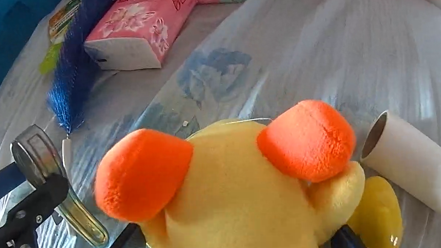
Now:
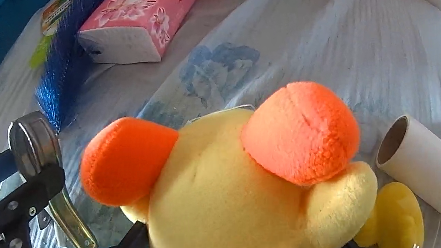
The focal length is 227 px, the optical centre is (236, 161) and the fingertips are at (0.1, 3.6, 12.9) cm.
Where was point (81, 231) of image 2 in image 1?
[91, 223]
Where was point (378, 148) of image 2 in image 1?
[362, 144]
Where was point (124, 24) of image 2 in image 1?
[126, 34]
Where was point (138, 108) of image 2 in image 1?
[141, 110]
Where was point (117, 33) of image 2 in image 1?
[120, 44]
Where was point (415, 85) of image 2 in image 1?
[404, 82]
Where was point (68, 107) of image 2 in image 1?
[78, 110]
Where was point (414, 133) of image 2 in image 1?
[395, 129]
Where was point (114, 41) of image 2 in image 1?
[117, 50]
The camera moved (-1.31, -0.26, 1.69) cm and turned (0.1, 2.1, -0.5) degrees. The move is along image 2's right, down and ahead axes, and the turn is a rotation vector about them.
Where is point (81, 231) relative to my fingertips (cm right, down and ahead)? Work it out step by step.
In image 1: (91, 223)
Lens distortion: too large to triangulate
Depth by eye: about 12.6 cm
Right of the camera: about -10.8 cm
Down from the camera: about 4.9 cm
Offset = (right, down, depth) - fingertips = (-10.8, 4.9, 12.6) - (0.1, 3.6, 12.9) = (-10.9, 1.3, -0.3) cm
Between the fingers? no
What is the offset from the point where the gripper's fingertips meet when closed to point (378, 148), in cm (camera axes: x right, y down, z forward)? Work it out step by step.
In image 1: (362, 144)
Lens distortion: too large to triangulate
Depth by eye: about 15.0 cm
Right of the camera: about 11.0 cm
Down from the camera: about -1.0 cm
Offset = (right, down, depth) - fingertips = (11.0, -1.0, 15.0) - (0.1, 3.6, 12.9) = (10.9, -4.6, 2.1) cm
Between the fingers? no
